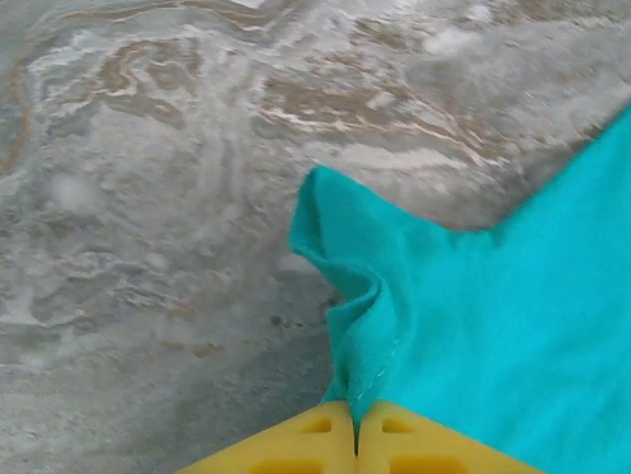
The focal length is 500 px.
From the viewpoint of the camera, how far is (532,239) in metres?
0.257

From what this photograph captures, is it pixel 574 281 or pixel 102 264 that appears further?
pixel 574 281

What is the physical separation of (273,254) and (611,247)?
0.187 m

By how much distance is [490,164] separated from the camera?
27.3cm

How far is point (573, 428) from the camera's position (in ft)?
0.775

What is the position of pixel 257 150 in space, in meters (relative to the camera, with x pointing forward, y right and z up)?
(0.250, -0.029, 0.043)

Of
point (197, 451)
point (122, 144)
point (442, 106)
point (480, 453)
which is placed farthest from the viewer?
point (442, 106)

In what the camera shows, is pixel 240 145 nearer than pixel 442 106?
Yes

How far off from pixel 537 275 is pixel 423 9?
16.7cm

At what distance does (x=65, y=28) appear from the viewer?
0.810 feet

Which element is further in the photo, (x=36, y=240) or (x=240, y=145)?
(x=240, y=145)

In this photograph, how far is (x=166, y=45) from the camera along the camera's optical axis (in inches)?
10.01

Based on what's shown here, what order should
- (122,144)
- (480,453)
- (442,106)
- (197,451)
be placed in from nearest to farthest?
(480,453)
(197,451)
(122,144)
(442,106)

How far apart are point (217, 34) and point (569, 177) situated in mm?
207

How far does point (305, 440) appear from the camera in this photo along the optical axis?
75mm

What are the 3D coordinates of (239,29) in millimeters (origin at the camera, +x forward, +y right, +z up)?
(264, -40, 108)

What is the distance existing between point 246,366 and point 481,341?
112mm

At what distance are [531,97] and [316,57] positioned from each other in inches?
5.13

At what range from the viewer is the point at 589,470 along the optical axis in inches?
9.15

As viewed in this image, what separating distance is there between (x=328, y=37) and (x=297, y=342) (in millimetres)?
164

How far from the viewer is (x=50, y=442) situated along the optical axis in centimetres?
20.2

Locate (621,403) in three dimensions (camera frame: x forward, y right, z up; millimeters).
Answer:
(245, 158, -86)

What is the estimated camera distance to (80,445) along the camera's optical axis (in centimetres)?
20.4
